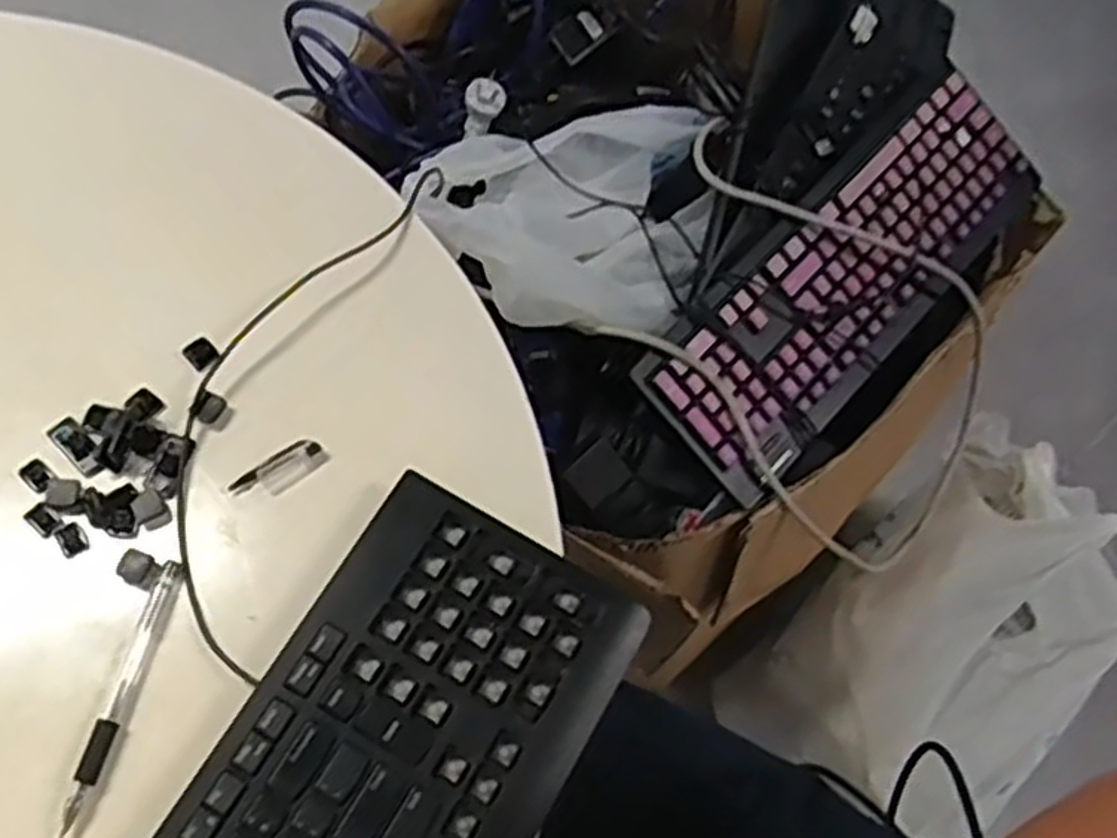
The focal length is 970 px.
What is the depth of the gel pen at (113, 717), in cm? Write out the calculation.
Edge pixels: (174, 561), (65, 837)
Actual span across the view ≈ 14.2 cm
Span in the image = √((174 - 65)² + (837 - 561)²) = 297 px
Depth = focal length × actual span / span in the image = 970 × 14.2 / 297 = 46.4 cm
